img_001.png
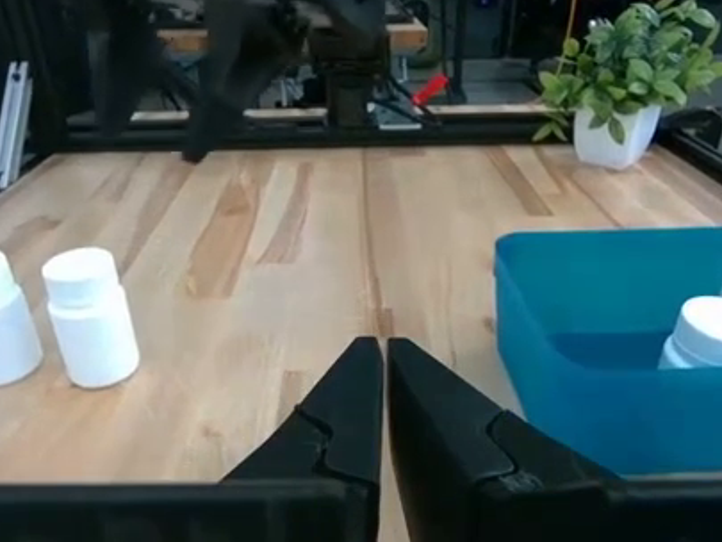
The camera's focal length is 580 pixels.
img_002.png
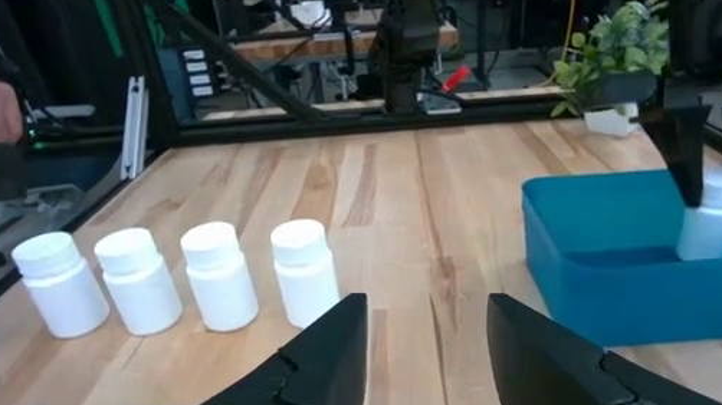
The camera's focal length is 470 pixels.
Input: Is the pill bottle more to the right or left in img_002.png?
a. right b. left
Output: b. left
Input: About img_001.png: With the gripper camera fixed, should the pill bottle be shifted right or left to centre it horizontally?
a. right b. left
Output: a. right
